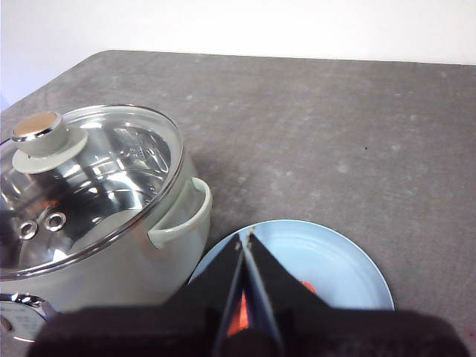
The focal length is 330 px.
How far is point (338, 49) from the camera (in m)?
0.716
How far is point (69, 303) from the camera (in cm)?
27.6
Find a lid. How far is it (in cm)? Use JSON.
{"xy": [71, 195], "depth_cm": 41.9}
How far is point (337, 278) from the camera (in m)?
0.353
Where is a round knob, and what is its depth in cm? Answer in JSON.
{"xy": [40, 134], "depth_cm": 29.3}
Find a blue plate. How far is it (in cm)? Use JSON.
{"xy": [313, 252], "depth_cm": 37.7}
